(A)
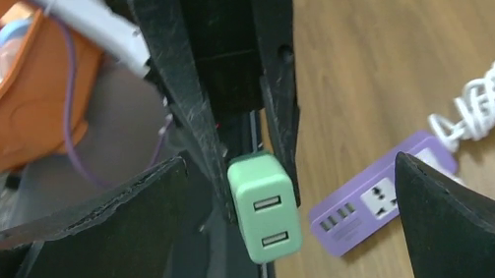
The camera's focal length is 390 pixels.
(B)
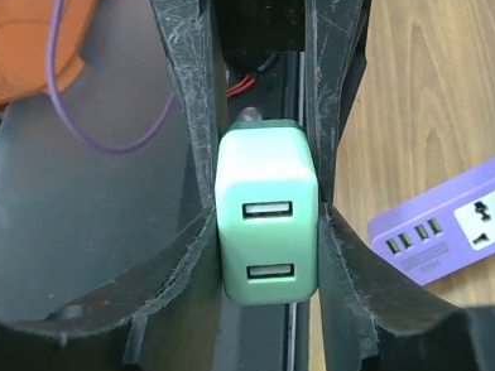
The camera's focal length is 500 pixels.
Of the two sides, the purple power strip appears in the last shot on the right.
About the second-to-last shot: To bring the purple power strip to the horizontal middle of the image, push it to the left.
